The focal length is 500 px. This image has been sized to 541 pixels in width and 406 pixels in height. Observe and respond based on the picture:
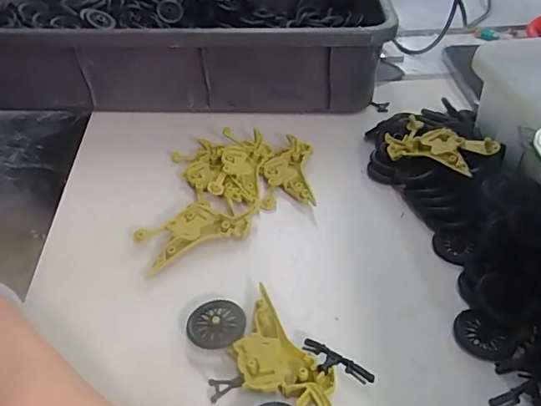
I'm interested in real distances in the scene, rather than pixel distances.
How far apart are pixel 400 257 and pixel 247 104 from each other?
25.2 centimetres

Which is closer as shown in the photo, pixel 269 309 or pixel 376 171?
pixel 269 309

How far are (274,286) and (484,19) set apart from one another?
622 mm

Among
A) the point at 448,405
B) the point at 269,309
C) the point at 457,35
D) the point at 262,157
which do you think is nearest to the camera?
the point at 448,405

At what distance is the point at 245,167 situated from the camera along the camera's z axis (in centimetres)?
45.3

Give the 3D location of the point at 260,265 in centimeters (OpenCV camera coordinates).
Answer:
(-0.7, 4.7, 37.5)

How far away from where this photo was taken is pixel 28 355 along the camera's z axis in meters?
0.215

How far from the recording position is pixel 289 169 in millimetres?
454

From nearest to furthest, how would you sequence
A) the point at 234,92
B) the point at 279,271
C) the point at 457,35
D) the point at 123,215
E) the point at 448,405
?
the point at 448,405, the point at 279,271, the point at 123,215, the point at 234,92, the point at 457,35

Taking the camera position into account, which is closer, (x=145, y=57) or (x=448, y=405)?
(x=448, y=405)

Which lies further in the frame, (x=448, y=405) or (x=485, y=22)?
(x=485, y=22)

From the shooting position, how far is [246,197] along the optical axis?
1.388 ft

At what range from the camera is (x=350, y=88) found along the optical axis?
52.1 centimetres

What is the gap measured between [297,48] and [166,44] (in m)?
0.129

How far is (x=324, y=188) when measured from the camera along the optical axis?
44.8 centimetres

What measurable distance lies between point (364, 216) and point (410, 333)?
0.120 metres

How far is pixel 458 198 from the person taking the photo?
391 mm

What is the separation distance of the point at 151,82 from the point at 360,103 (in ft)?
0.734

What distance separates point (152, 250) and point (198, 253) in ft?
0.122

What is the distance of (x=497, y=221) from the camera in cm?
36.1

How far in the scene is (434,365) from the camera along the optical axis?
1.013ft

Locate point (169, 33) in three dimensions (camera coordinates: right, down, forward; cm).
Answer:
(-9.7, -16.3, 48.2)

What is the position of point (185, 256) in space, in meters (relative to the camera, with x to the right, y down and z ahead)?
(-0.064, 0.040, 0.376)
